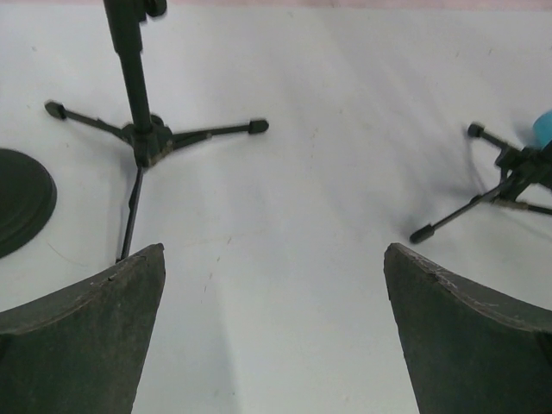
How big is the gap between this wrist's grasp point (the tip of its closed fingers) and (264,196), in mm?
192

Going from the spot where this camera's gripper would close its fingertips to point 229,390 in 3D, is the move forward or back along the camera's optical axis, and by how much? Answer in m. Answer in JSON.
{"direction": "forward", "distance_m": 0.090}

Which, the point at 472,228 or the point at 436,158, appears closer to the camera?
the point at 472,228

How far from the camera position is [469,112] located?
461 millimetres

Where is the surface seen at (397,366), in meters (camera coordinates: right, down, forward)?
(0.086, 0.113, 0.262)

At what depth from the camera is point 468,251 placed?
33.1 centimetres

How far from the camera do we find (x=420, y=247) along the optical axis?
327mm

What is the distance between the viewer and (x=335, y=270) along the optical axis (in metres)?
0.302

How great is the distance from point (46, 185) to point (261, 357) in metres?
0.222

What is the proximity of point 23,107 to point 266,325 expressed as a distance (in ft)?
1.054

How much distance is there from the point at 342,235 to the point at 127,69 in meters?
0.212

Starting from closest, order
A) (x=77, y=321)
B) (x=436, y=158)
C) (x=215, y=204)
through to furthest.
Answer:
(x=77, y=321) → (x=215, y=204) → (x=436, y=158)

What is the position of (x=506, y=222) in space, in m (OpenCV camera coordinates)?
(0.225, 0.016, 0.358)

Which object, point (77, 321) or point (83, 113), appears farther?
point (83, 113)

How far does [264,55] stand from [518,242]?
35.8cm

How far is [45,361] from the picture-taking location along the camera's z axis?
0.072 meters

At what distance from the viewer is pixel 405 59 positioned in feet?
1.691

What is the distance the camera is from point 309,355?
0.259 meters

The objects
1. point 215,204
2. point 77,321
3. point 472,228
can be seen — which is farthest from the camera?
point 472,228

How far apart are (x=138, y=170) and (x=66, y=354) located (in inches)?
9.75

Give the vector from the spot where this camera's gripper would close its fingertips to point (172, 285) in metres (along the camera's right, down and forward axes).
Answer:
(-0.077, 0.039, 0.128)

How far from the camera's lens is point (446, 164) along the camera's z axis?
39.6 cm

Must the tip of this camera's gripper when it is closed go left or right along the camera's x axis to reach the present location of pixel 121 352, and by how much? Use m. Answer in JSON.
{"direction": "left", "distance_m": 0.044}

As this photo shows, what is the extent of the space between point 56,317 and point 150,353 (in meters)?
0.188

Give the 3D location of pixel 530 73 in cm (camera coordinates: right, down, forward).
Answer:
(37.4, -19.6, 53.9)

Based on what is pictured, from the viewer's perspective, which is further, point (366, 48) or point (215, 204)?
point (366, 48)

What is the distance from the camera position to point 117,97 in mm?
393
